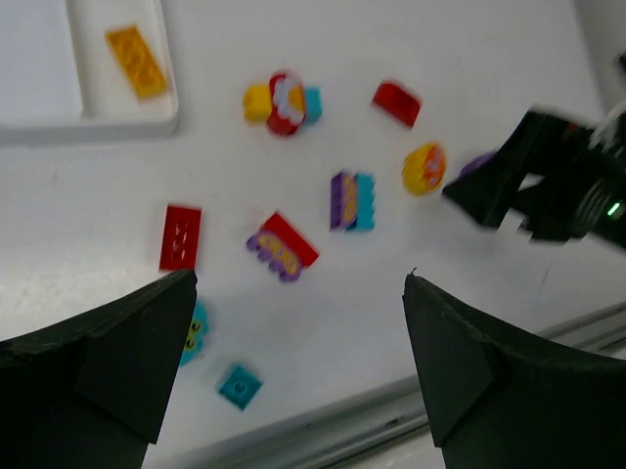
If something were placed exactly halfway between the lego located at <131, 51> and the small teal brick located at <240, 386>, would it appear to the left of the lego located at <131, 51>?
No.
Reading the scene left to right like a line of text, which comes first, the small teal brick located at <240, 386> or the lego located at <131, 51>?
The lego.
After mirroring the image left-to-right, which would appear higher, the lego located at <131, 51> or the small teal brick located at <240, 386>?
The lego.
